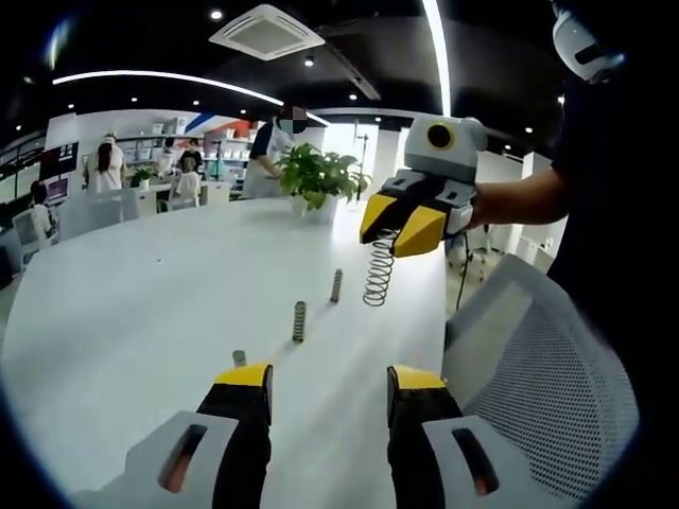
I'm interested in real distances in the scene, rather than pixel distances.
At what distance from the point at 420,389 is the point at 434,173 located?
0.642ft

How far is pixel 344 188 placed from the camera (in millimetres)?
880

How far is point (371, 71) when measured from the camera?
2956mm

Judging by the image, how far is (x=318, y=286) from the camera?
425 millimetres

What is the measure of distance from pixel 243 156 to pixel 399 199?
17.281 feet

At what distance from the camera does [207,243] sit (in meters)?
0.554

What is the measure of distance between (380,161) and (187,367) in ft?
18.327

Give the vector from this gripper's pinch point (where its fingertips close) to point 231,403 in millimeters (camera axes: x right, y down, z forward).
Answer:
(-43, -4, -49)

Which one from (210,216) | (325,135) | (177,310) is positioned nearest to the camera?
(177,310)

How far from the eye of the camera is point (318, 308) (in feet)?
1.174

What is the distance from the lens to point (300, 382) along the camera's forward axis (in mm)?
216

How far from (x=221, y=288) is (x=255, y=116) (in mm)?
5892

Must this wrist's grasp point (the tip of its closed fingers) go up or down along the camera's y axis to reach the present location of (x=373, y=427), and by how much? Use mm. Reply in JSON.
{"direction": "down", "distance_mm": 100}

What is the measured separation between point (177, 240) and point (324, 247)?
44.9cm

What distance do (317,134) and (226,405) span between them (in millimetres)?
6082

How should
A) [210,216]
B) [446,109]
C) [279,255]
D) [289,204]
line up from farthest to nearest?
[446,109] → [289,204] → [210,216] → [279,255]

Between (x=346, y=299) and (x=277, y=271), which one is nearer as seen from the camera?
(x=346, y=299)

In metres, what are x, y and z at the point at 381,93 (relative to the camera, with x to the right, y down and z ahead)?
(0.992, -3.651, 3.772)

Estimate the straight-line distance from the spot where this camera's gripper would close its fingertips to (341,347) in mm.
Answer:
171

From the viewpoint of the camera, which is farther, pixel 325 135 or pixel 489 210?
pixel 325 135

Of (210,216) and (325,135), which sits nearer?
(210,216)

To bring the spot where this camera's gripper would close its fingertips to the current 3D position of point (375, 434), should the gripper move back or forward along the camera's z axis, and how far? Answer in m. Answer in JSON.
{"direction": "forward", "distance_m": 0.048}

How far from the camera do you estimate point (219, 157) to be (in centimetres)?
334.1

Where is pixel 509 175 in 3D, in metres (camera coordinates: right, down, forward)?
(4.152, -2.077, 3.843)

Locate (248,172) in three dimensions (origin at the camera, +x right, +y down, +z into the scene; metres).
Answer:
(-0.631, -0.657, 1.454)

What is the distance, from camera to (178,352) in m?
0.209

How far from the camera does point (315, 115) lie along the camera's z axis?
16.608 ft
